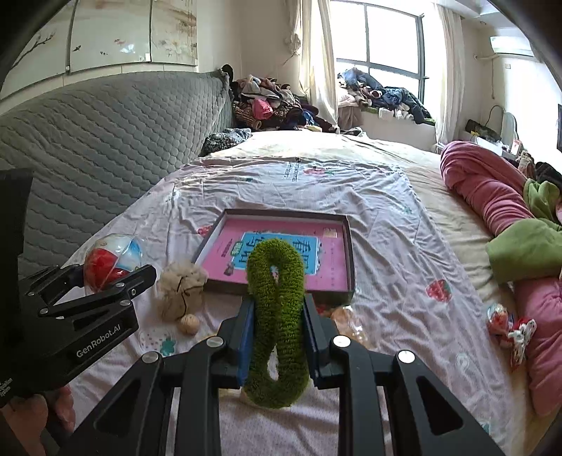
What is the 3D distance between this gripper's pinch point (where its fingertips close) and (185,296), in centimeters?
25.1

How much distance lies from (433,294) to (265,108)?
68.57 inches

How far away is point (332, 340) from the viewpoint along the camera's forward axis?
74mm

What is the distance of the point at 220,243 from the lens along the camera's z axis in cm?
47.6

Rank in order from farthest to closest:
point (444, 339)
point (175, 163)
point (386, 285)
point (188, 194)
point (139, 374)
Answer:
point (175, 163) > point (188, 194) > point (386, 285) > point (444, 339) > point (139, 374)

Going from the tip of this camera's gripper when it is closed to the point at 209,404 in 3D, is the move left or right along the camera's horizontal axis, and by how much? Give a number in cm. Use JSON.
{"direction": "left", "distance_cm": 2.1}

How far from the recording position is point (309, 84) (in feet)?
6.387

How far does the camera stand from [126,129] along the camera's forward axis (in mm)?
626

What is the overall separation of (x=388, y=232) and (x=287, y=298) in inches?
18.15

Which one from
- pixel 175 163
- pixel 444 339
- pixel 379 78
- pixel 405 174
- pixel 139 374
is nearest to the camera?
pixel 139 374

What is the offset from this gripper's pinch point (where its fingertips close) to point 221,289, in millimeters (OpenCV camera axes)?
(-104, 43, 241)

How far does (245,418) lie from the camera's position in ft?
0.645

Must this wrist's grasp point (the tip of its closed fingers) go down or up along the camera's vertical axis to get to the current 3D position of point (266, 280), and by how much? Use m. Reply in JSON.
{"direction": "up", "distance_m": 0.018}

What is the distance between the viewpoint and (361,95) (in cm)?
206.5

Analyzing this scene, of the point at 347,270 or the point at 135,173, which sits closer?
the point at 347,270

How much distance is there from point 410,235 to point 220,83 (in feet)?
5.697

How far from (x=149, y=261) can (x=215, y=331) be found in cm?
25.2

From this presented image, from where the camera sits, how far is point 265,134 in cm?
145.2

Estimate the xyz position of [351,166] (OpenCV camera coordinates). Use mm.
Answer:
(301, -329, 822)

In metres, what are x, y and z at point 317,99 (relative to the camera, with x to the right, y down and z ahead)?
(0.422, -1.633, 1.979)

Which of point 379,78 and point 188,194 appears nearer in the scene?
point 188,194

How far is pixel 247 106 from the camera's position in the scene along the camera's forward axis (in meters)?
1.562

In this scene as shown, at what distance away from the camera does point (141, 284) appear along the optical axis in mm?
140

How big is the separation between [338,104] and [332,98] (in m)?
0.113

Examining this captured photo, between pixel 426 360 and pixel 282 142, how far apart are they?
1.296 metres

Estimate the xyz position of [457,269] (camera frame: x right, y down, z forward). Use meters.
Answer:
(0.412, 0.055, 0.370)

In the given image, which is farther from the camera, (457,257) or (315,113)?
(315,113)
